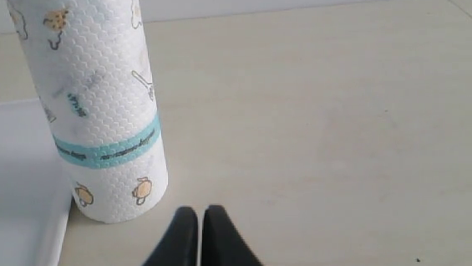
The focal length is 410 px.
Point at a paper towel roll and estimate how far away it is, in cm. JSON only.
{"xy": [92, 84], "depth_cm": 26.3}
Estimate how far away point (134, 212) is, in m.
0.338
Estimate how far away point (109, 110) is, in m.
0.277
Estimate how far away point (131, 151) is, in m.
0.304
